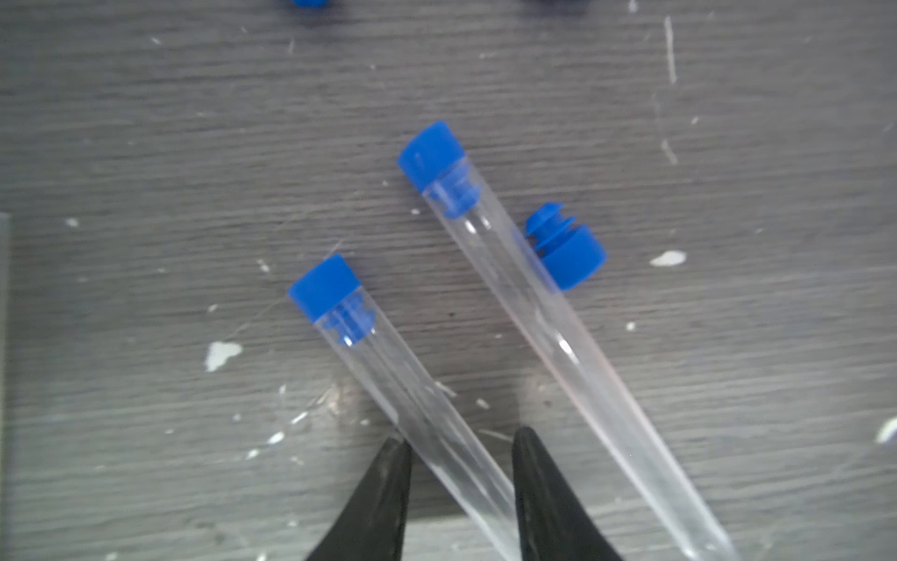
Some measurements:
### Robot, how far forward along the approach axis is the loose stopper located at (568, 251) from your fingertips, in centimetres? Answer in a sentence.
Depth-wise, along the approach, the loose stopper located at (568, 251) lies in front of the fingers by 1.4 cm.

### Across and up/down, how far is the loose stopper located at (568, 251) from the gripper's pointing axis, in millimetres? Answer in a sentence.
Aligning the claw with the loose stopper located at (568, 251) in gripper coordinates takes 30 mm to the right and 55 mm up.

